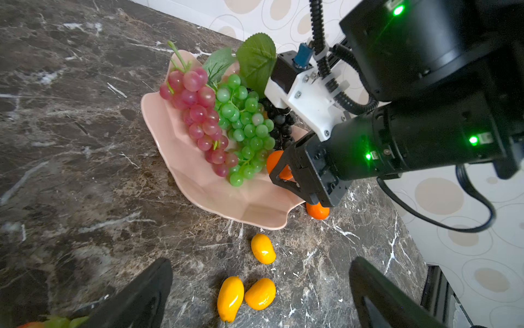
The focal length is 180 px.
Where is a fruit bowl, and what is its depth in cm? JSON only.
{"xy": [259, 204], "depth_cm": 24.8}
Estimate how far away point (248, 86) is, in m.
0.28
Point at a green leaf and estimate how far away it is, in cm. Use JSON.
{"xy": [257, 50], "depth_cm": 25.4}
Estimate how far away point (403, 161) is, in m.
0.14
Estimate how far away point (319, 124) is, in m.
0.18
